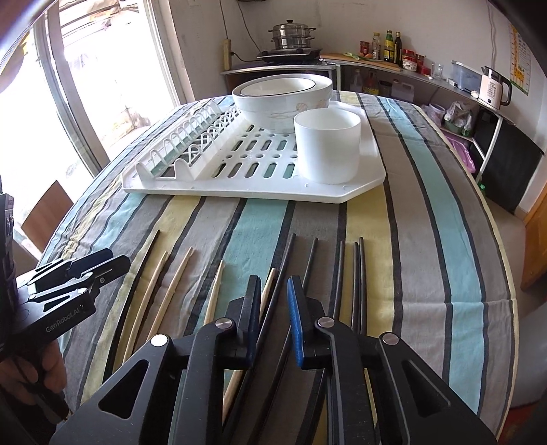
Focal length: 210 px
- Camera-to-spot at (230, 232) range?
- 0.196 m
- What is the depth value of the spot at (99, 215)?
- 0.252 m
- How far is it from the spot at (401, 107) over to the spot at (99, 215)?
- 0.649 m
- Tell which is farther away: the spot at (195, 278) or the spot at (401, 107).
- the spot at (401, 107)
